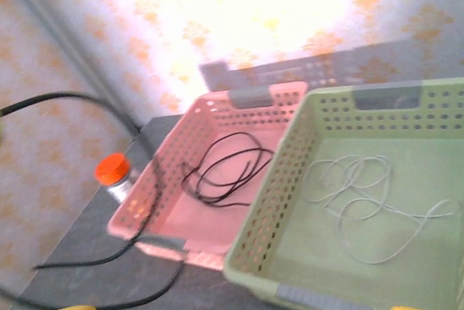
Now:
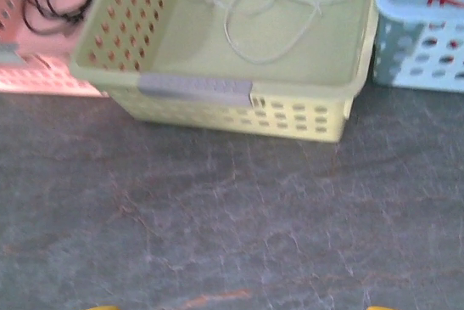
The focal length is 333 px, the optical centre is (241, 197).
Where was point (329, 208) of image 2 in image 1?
out of view
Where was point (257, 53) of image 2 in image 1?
[365, 255]
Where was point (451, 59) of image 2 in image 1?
out of view
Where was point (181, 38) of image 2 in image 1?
[299, 232]
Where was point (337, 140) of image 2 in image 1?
out of view
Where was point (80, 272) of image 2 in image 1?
out of view
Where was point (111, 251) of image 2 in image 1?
out of view
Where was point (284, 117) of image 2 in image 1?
out of view
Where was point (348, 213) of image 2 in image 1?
out of view
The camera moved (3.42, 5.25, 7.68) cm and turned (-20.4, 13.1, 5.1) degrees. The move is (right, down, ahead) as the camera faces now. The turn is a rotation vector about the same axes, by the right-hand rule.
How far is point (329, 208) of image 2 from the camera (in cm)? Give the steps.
In image 1: out of view, so can't triangulate
Depth ~ 25.1 cm
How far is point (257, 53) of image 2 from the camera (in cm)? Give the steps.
In image 1: (365, 255)
Lens distortion: small
Corrected for the turn = (365, 255) rotated by (20.4, -13.1, -5.1) degrees = (283, 127)
Parallax in y = 127 - 53 = 74 px
Pixels from centre = 127 - 197 = -70 px
Depth = (focal length * move down - pixels from centre * move ahead) / parallax = (333 * 5.25 - (-70) * 7.68) / 74 = (1748.25 - (-537.6)) / 74 = 2285.85 / 74 = 30.9 cm
